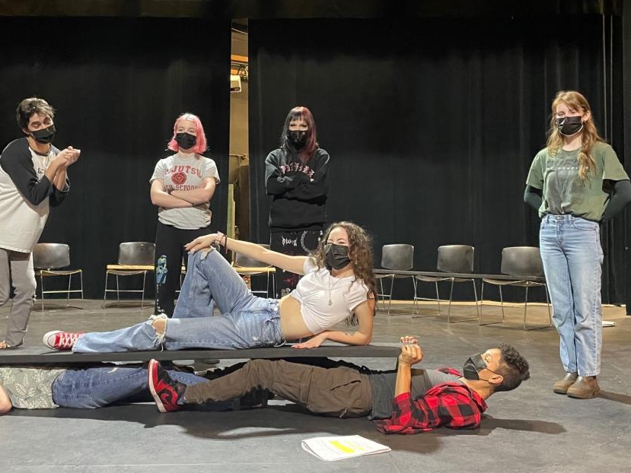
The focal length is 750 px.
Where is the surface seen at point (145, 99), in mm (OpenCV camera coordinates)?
(-2129, -1723, 9336)

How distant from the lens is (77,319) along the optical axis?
6.81 metres

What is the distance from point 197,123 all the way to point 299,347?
161cm

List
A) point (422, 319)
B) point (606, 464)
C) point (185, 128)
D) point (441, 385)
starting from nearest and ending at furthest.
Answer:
point (606, 464)
point (441, 385)
point (185, 128)
point (422, 319)

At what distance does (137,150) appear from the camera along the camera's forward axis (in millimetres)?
9321

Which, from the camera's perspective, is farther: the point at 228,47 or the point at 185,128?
the point at 228,47

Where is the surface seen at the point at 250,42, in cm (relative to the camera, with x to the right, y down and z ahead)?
(-81, -242, 930)

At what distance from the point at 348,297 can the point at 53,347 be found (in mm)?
1317

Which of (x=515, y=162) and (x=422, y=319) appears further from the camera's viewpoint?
(x=515, y=162)

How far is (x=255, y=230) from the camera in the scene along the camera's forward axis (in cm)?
910

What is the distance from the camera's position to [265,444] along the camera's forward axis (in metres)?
2.83

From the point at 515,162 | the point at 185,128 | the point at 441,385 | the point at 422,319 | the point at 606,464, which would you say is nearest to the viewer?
the point at 606,464

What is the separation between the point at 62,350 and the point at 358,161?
20.9 ft

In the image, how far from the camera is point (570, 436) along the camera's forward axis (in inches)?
119

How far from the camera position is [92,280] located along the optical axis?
920cm

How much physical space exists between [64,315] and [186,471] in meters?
5.06

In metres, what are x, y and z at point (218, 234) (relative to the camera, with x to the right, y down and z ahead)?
(-0.47, -0.01, 3.60)

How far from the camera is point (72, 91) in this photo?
30.5 ft

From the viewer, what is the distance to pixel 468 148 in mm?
9225

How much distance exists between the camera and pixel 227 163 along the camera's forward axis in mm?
9317

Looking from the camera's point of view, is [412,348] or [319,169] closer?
[412,348]

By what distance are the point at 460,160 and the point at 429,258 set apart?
4.18 feet

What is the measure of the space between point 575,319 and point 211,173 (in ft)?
6.72
